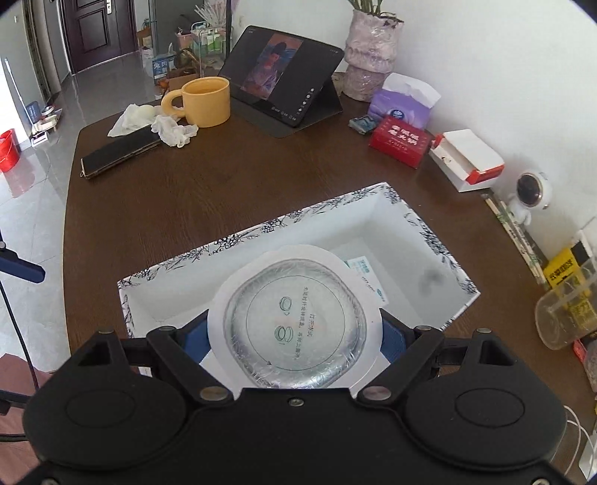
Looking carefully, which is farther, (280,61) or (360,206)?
(280,61)

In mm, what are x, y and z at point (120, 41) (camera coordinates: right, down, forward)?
(-2598, -3035, 2686)

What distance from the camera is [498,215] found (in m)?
0.430

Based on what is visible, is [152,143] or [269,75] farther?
[269,75]

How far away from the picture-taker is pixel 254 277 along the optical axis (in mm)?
123

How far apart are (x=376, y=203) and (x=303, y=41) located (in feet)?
1.333

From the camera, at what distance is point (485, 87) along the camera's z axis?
0.404 m

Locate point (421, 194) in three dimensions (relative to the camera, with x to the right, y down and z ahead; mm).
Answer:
(217, -84, 434)

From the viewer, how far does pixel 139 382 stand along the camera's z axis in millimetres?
54

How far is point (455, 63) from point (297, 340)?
651mm

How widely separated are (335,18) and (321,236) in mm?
825

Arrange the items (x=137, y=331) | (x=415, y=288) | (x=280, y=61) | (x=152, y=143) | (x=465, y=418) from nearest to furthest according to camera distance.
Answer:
(x=465, y=418)
(x=137, y=331)
(x=415, y=288)
(x=152, y=143)
(x=280, y=61)

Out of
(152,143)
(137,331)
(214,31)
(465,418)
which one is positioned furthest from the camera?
(214,31)

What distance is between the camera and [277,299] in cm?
11.5

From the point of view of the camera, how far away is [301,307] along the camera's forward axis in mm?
111

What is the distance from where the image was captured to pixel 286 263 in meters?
0.128

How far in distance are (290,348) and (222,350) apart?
0.088 ft

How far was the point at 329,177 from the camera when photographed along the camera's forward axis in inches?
16.89

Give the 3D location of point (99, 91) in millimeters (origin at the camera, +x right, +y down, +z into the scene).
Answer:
(-2201, -1721, 2200)

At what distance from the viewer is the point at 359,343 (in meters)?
0.107

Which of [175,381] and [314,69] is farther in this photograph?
[314,69]

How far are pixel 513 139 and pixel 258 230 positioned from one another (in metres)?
0.539

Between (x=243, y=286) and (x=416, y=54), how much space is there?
696 millimetres
